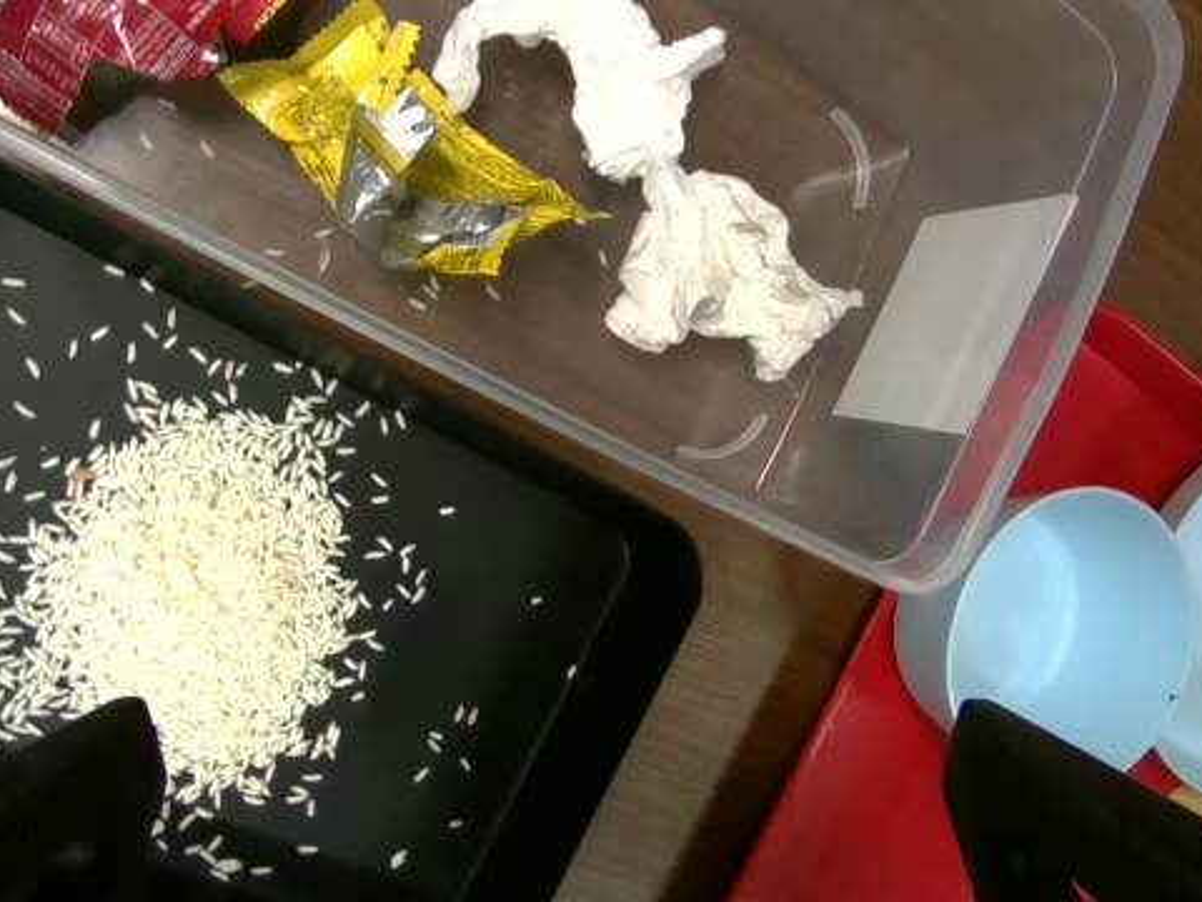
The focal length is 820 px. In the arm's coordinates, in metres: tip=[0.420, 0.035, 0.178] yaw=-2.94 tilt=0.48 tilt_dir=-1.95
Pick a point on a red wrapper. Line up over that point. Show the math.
Red wrapper: at (38, 41)
Spot straight below the gripper: (402, 522)
Error right in the image ≈ -0.097 m
Error up in the image ≈ 0.134 m
Image right, in the arm's axes = (cos(yaw), sin(yaw)) = (cos(-2.94), sin(-2.94)) = (-0.980, -0.200)
Image up, in the arm's axes = (-sin(yaw), cos(yaw)) = (0.200, -0.980)
Move = error right × image right + error up × image up = -0.097 × (-0.980, -0.200) + 0.134 × (0.200, -0.980) = (0.122, -0.112) m
Goal = tip + move = (0.420, 0.035) + (0.122, -0.112) = (0.542, -0.077) m
Distance to move = √(0.122² + (-0.112)²) = 0.166 m
Lined up to begin with (within 0.02 m)? 0.166 ≥ 0.02, so no
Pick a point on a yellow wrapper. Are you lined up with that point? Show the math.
Yellow wrapper: at (304, 91)
Spot straight below the gripper: (402, 522)
Error right in the image ≈ -0.030 m
Error up in the image ≈ 0.135 m
Image right, in the arm's axes = (cos(yaw), sin(yaw)) = (cos(-2.94), sin(-2.94)) = (-0.980, -0.200)
Image up, in the arm's axes = (-sin(yaw), cos(yaw)) = (0.200, -0.980)
Move = error right × image right + error up × image up = -0.030 × (-0.980, -0.200) + 0.135 × (0.200, -0.980) = (0.056, -0.126) m
Goal = tip + move = (0.420, 0.035) + (0.056, -0.126) = (0.476, -0.091) m
Distance to move = √(0.056² + (-0.126)²) = 0.138 m
Lined up (within 0.02 m)? 0.138 ≥ 0.02, so no
